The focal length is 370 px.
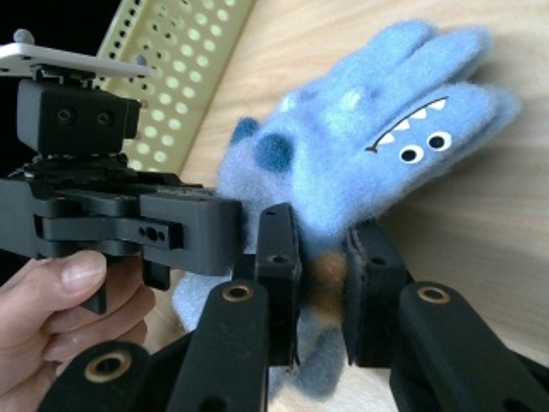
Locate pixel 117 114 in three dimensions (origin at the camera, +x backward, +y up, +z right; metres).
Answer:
(-0.193, 0.048, -0.081)

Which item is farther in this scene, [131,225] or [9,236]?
[9,236]

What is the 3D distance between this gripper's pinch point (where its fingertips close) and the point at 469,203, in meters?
0.05

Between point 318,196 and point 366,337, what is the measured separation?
0.03 meters

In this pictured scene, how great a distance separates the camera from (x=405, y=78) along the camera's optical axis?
0.09m

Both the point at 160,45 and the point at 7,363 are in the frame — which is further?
the point at 160,45

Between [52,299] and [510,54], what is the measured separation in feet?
0.61

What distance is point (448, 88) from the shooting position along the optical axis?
0.09 meters

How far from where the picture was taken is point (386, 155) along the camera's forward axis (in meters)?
0.09

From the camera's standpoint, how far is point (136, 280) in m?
0.18

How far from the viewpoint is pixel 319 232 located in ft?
0.28

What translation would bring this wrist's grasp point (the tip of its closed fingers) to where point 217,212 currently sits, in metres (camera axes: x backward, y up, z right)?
(0.000, 0.005, -0.026)

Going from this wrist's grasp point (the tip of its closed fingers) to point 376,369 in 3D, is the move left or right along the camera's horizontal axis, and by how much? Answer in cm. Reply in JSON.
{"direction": "right", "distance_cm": 2.2}

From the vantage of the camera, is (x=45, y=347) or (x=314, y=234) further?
(x=45, y=347)

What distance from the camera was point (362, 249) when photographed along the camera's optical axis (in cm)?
7.7

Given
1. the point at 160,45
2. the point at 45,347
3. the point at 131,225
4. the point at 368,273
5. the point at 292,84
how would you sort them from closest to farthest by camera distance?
the point at 368,273
the point at 131,225
the point at 45,347
the point at 292,84
the point at 160,45

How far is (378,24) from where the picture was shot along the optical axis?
0.18 meters

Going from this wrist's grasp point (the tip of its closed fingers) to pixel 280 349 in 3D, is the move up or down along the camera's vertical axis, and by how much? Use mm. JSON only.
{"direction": "down", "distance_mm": 22}

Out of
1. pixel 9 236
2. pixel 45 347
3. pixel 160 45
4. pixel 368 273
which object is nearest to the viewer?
pixel 368 273

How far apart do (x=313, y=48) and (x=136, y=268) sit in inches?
6.34

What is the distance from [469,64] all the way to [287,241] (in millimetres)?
65

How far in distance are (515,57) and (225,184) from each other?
0.339 ft

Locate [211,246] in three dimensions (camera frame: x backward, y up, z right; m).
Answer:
(-0.114, -0.012, -0.019)

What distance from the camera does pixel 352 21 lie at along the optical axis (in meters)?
0.20

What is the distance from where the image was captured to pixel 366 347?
0.246ft

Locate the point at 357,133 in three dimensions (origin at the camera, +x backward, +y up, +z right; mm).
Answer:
(-88, 17, 20)

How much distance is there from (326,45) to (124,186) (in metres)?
0.14
